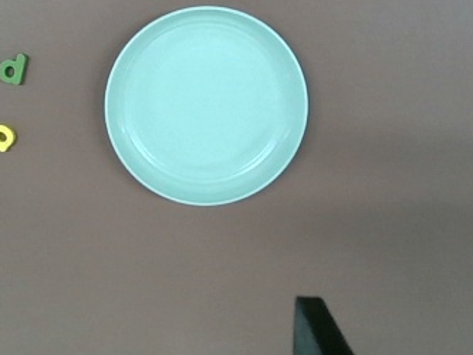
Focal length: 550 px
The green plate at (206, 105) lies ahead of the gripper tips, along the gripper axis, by 0.40m.
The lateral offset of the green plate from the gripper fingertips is 0.05m to the right.
